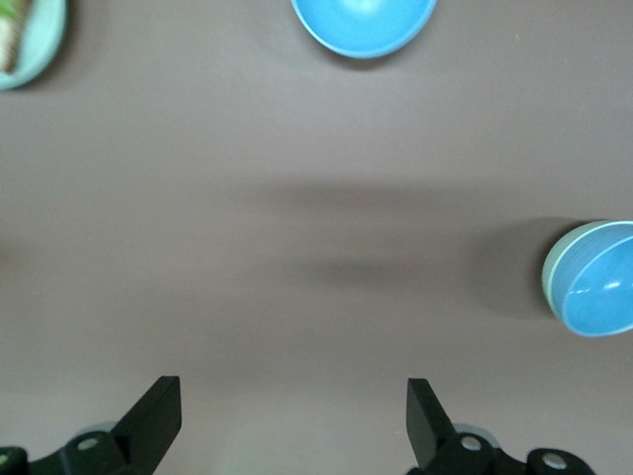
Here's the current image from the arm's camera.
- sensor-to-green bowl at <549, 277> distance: 41 cm
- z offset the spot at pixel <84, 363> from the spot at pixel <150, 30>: 14 cm
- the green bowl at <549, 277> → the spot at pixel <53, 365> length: 65 cm
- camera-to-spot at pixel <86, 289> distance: 50 cm
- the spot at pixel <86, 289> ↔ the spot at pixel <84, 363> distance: 12 cm
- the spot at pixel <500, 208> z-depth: 44 cm
